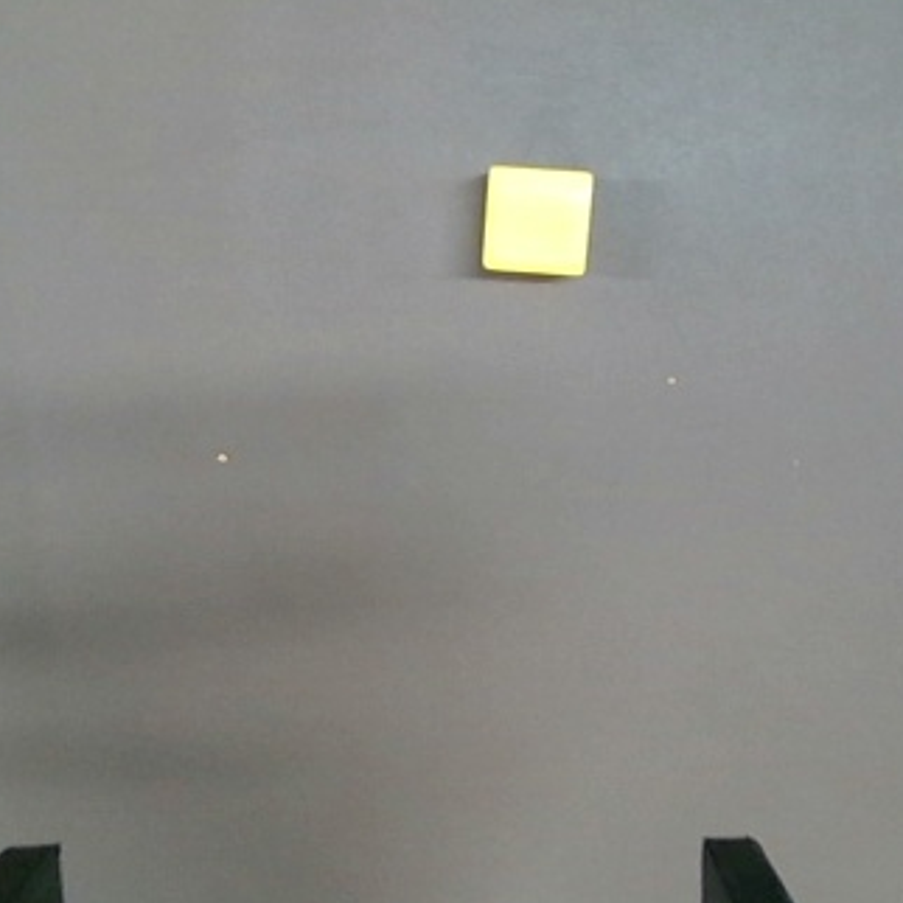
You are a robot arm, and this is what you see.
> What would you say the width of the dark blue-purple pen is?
not in view
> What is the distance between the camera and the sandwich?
sandwich not visible
